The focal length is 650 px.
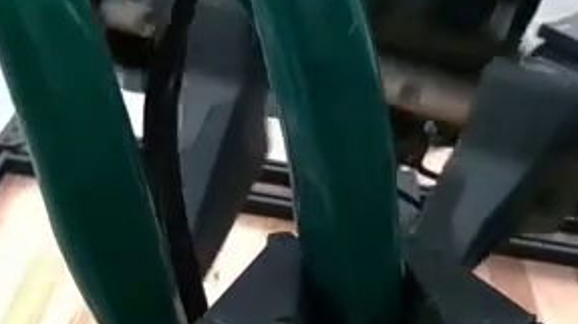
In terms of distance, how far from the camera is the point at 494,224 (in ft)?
0.464

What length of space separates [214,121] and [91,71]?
75 millimetres

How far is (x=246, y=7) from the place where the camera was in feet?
0.276

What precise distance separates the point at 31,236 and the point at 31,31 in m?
0.570

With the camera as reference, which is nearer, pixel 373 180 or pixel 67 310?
pixel 373 180

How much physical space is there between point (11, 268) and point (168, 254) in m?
0.530

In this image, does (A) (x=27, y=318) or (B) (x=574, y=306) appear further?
(B) (x=574, y=306)

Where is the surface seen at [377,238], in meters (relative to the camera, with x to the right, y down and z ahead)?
(0.012, 0.010, 0.088)

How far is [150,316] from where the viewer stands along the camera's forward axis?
0.093 meters

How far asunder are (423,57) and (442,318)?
10.4 cm

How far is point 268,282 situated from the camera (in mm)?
86

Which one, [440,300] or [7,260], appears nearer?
[440,300]

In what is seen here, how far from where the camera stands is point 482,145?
0.144 metres

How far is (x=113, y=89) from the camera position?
0.084 meters

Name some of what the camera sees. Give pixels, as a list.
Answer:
- green-handled shears (284, 101)

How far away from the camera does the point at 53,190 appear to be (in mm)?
85

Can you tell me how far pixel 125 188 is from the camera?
0.285ft

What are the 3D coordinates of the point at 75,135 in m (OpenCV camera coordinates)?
(-0.027, -0.003, 0.082)
